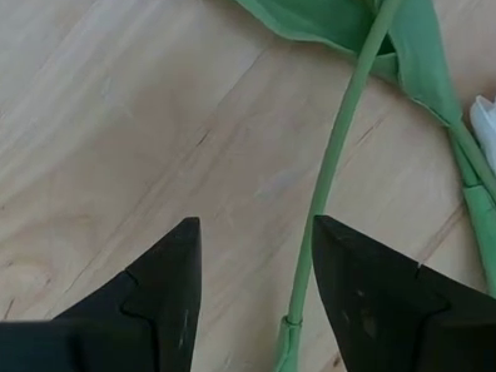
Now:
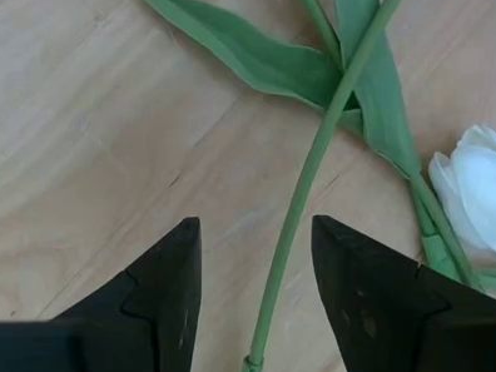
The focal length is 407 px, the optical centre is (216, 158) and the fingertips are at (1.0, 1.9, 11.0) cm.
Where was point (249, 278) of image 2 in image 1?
[282, 239]
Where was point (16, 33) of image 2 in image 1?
out of view
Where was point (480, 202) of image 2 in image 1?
out of view
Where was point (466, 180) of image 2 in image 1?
out of view
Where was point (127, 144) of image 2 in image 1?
[149, 106]
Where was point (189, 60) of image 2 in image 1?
[210, 12]
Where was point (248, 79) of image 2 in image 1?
[273, 26]
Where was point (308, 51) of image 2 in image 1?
out of view
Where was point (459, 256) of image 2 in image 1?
out of view
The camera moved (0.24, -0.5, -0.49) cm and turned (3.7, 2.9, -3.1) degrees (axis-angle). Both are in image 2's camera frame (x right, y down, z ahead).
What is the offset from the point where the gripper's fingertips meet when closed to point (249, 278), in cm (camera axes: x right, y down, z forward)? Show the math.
Same point in image 1: (282, 239)
Lens distortion: small
With the camera's turn undone = (282, 239) rotated by (-3.7, -2.9, 3.1) degrees = (257, 269)
Shift in y = 269 - 278 = -9 px, too small to triangulate
Depth by eye ~ 13.8 cm
Right of the camera = (x - centre x) * depth / focal length = (249 - 216) * 13.8 / 407 = 1.1 cm
Down from the camera = (y - centre y) * depth / focal length = (278 - 158) * 13.8 / 407 = 4.1 cm
Offset = (right, down, depth) - fingertips = (1.1, 4.1, 13.8) - (1.0, 1.9, 11.0) = (0.1, 2.2, 2.8) cm
If I closed now, would that point be between the fingertips? no
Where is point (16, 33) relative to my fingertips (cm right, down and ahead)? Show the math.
Same point in image 1: out of view, so can't triangulate
Depth by eye ~ 11.4 cm
Right of the camera = (x - centre x) * depth / focal length = (16 - 216) * 11.4 / 407 = -5.6 cm
Down from the camera = (y - centre y) * depth / focal length = (33 - 158) * 11.4 / 407 = -3.5 cm
Offset = (right, down, depth) - fingertips = (-5.6, -3.5, 11.4) - (1.0, 1.9, 11.0) = (-6.6, -5.4, 0.4) cm
If I closed now, would that point be between the fingertips? no
